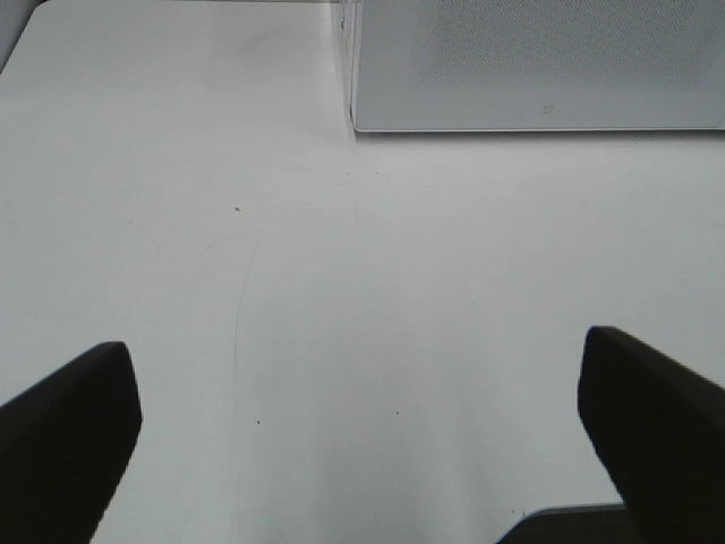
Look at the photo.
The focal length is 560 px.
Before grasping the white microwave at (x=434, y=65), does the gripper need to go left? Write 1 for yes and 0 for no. 0
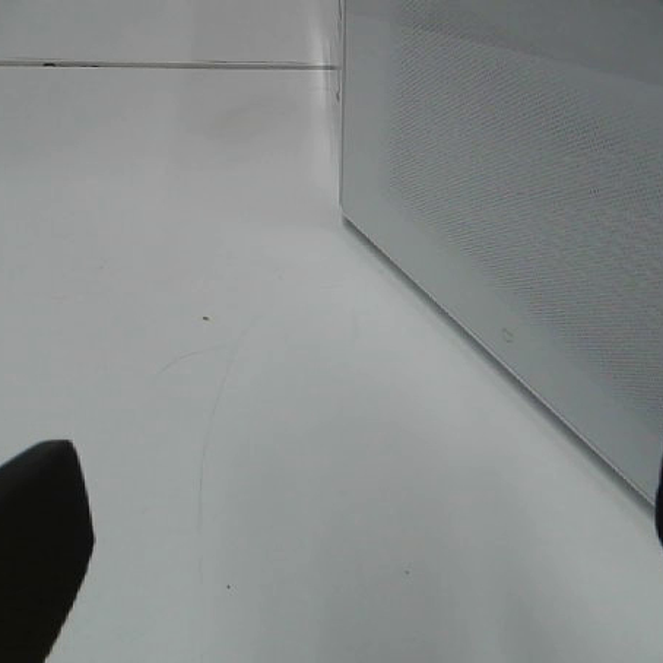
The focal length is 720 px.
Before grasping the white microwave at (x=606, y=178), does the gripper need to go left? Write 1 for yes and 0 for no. 0
